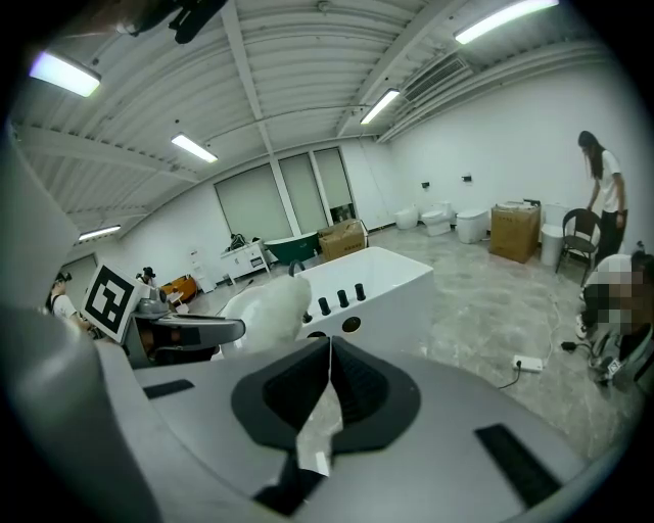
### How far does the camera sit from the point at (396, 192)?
Roughly 13.4 feet.

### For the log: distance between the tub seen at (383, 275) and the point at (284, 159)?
Roughly 12.3 feet.

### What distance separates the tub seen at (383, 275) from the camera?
Roughly 4.3 feet.

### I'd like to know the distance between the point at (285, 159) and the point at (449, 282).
Roughly 13.7 feet.

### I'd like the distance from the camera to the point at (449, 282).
Roughly 4.7 feet.

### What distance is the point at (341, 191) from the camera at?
Roughly 13.1 feet.

